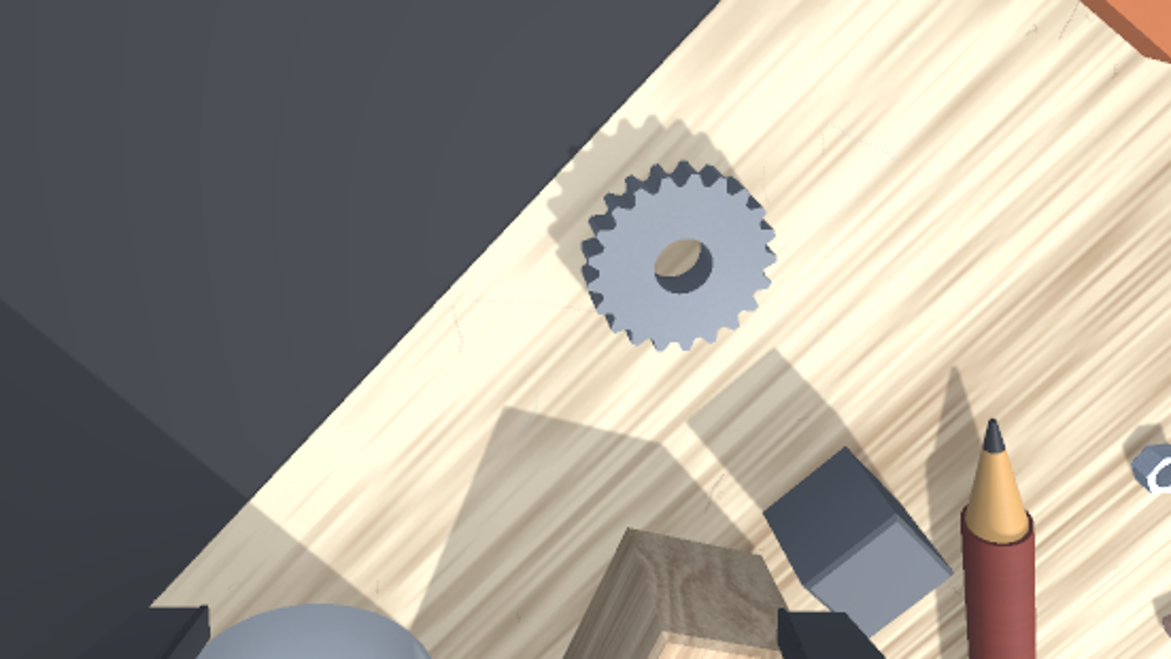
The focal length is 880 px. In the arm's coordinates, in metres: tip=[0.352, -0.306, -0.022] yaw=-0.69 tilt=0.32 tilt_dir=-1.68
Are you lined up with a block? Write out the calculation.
Block: at (670, 651)
Going straight down, the gripper lands at: (462, 356)
Gap right in the image ≈ 0.032 m
Gap up in the image ≈ -0.047 m
Image right, in the arm's axes = (cos(yaw), sin(yaw)) = (cos(-0.69), sin(-0.69)) = (0.771, -0.637)
Image up, in the arm's axes = (-sin(yaw), cos(yaw)) = (0.637, 0.771)
Move = gap right · image right + gap up · image up = 0.032 · (0.771, -0.637) + (-0.047) · (0.637, 0.771) = (-0.005, -0.057) m
Goal = tip + move = (0.352, -0.306) + (-0.005, -0.057) = (0.347, -0.363) m
Distance to move = √((-0.005)² + (-0.057)²) = 0.057 m
Lined up (within 0.02 m)? 0.057 ≥ 0.02, so no
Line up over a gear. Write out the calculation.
Gear: at (668, 220)
Going straight down, the gripper lands at: (462, 356)
Gap right in the image ≈ 0.035 m
Gap up in the image ≈ 0.026 m
Image right, in the arm's axes = (cos(yaw), sin(yaw)) = (cos(-0.69), sin(-0.69)) = (0.771, -0.637)
Image up, in the arm's axes = (-sin(yaw), cos(yaw)) = (0.637, 0.771)
Move = gap right · image right + gap up · image up = 0.035 · (0.771, -0.637) + 0.026 · (0.637, 0.771) = (0.044, -0.002) m
Goal = tip + move = (0.352, -0.306) + (0.044, -0.002) = (0.396, -0.308) m
Distance to move = √(0.044² + (-0.002)²) = 0.044 m
Lined up already (within 0.02 m)? 0.044 ≥ 0.02, so no
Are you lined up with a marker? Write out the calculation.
Marker: at (999, 600)
Going straight down, the gripper lands at: (462, 356)
Gap right in the image ≈ 0.112 m
Gap up in the image ≈ -0.065 m
Image right, in the arm's axes = (cos(yaw), sin(yaw)) = (cos(-0.69), sin(-0.69)) = (0.771, -0.637)
Image up, in the arm's axes = (-sin(yaw), cos(yaw)) = (0.637, 0.771)
Move = gap right · image right + gap up · image up = 0.112 · (0.771, -0.637) + (-0.065) · (0.637, 0.771) = (0.045, -0.121) m
Goal = tip + move = (0.352, -0.306) + (0.045, -0.121) = (0.397, -0.427) m
Distance to move = √(0.045² + (-0.121)²) = 0.129 m
Lined up (within 0.02 m)? 0.129 ≥ 0.02, so no
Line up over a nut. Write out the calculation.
Nut: at (1161, 468)
Going straight down, the gripper lands at: (462, 356)
Gap right in the image ≈ 0.157 m
Gap up in the image ≈ -0.046 m
Image right, in the arm's axes = (cos(yaw), sin(yaw)) = (cos(-0.69), sin(-0.69)) = (0.771, -0.637)
Image up, in the arm's axes = (-sin(yaw), cos(yaw)) = (0.637, 0.771)
Move = gap right · image right + gap up · image up = 0.157 · (0.771, -0.637) + (-0.046) · (0.637, 0.771) = (0.092, -0.135) m
Goal = tip + move = (0.352, -0.306) + (0.092, -0.135) = (0.444, -0.441) m
Distance to move = √(0.092² + (-0.135)²) = 0.163 m
Lined up already (within 0.02 m)? 0.163 ≥ 0.02, so no
